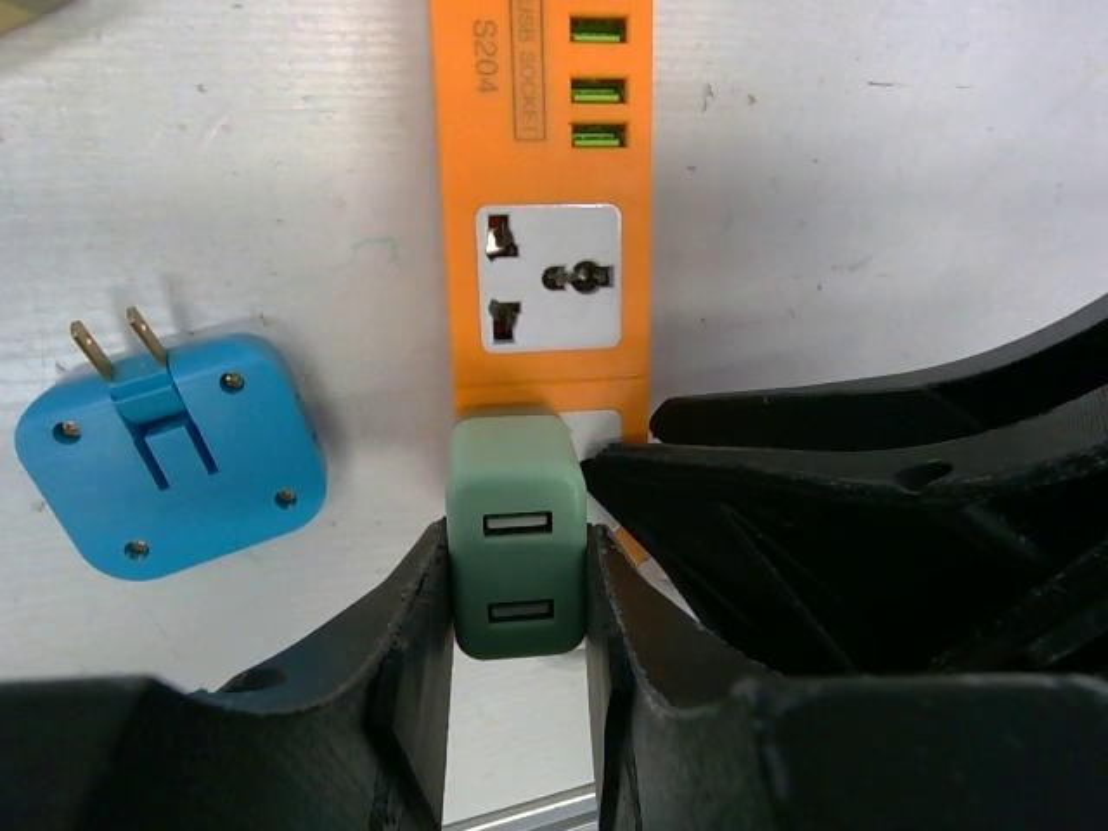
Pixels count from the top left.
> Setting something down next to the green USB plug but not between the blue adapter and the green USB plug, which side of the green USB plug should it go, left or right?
Right.
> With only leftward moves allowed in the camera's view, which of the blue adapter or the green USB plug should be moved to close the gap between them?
The green USB plug.
